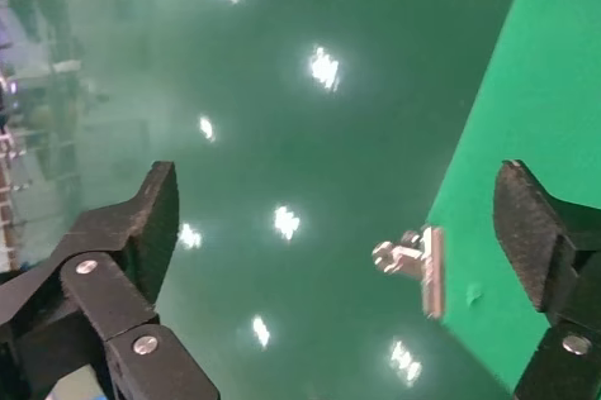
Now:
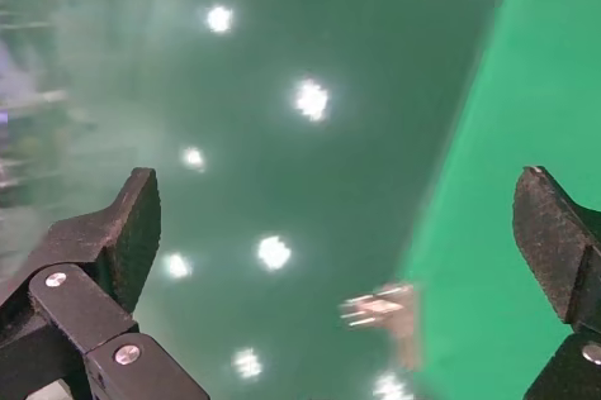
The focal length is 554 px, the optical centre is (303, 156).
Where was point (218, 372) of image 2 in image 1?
[233, 336]
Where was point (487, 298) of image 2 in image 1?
hidden
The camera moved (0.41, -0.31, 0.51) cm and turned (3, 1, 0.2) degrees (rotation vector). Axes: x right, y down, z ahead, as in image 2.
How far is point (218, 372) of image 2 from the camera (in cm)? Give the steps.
Same point in image 1: (233, 336)
Lens distortion: small
Corrected for the turn = (233, 336) rotated by (-3, -1, -0.2) degrees = (222, 369)
Disparity in x = 222 - 218 = 4 px, too small to triangulate
Depth by eye ≈ 64.2 cm
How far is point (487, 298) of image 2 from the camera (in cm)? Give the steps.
Same point in image 1: hidden, so can't triangulate
Depth by eye ≈ 34.0 cm
